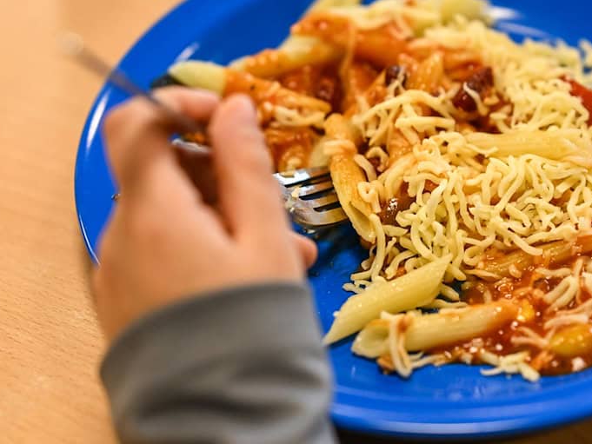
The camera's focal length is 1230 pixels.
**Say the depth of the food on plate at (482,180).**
394 mm.

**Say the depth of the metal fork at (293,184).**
400 mm.

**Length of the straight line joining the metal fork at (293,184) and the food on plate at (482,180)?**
61 mm.

